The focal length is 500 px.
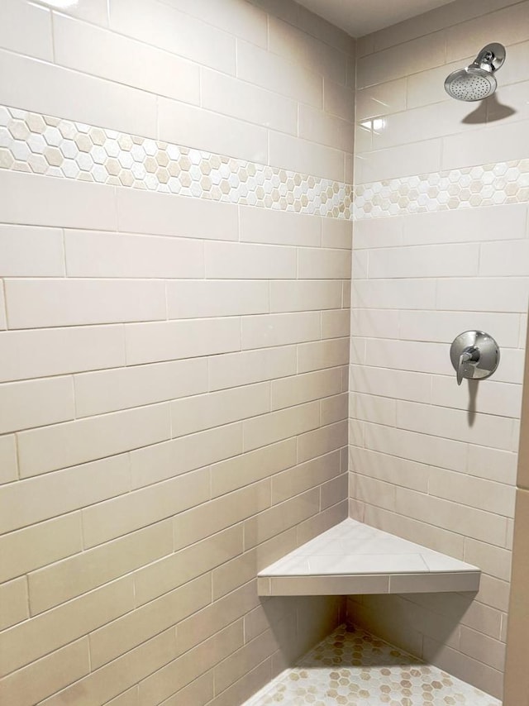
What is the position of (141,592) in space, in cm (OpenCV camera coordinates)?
(-32, 63, 132)

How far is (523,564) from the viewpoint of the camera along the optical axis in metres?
0.40

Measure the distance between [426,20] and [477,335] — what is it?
1.02 metres

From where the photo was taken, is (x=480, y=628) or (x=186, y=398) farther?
(x=480, y=628)

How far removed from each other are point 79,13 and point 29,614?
1299mm

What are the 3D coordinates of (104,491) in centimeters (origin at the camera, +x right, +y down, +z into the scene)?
(-39, 33, 121)

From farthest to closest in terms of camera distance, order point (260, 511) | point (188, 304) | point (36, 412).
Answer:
point (260, 511), point (188, 304), point (36, 412)

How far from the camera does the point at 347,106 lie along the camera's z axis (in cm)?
179

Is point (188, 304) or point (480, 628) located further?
point (480, 628)

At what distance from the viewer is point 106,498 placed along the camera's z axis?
1220 millimetres

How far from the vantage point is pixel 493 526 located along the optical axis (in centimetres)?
162

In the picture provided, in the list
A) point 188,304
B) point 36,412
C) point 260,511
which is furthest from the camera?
point 260,511

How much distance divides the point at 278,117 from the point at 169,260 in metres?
0.62

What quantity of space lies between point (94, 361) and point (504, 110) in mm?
1362

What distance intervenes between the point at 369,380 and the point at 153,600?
40.9 inches

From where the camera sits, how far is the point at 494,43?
1.44 m

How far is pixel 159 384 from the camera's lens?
1.31 metres

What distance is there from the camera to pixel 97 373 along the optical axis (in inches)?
46.4

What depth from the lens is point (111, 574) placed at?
1251 millimetres

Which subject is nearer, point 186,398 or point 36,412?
point 36,412

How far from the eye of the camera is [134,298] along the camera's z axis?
123cm

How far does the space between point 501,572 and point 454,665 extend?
1.40 ft

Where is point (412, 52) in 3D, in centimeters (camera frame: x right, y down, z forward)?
(48, -99, 166)
